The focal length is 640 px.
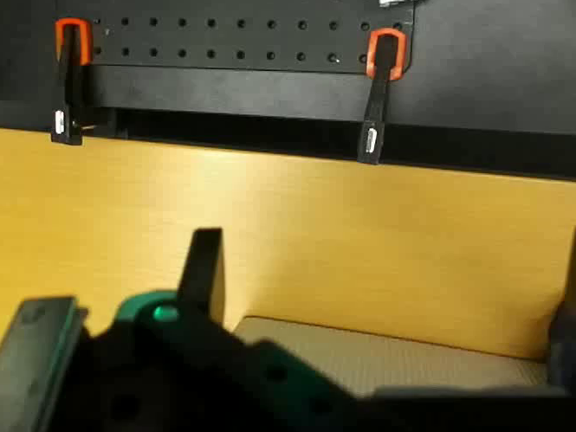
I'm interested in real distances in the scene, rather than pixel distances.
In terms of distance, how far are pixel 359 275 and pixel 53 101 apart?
377mm

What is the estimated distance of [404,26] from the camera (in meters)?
0.581

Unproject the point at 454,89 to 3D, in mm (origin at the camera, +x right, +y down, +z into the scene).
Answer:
(156, -119, 593)

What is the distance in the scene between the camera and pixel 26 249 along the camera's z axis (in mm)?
707

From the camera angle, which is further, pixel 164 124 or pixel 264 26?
pixel 164 124

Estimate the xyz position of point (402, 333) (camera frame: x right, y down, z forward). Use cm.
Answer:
(11.6, 12.0, 65.4)

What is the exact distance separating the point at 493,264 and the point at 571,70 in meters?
0.194

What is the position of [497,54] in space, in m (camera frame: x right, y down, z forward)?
(0.193, -0.149, 0.578)

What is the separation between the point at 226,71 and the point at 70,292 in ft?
0.996

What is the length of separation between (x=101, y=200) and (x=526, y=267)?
437 millimetres

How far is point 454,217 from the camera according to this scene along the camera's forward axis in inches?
24.21

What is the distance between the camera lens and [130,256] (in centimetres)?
68.8

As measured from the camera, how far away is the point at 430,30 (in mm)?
584

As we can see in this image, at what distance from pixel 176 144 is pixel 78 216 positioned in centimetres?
13.7

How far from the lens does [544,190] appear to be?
0.593m

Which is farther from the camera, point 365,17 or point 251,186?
point 251,186

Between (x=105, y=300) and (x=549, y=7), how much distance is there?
538 millimetres

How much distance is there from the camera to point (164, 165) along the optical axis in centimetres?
65.5

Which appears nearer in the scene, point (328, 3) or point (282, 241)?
point (328, 3)

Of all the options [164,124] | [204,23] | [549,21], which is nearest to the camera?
[549,21]

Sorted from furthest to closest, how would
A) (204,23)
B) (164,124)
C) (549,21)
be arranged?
(164,124) > (204,23) > (549,21)

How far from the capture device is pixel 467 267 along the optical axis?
2.052 ft

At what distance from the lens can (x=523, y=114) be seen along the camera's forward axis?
58.7 cm
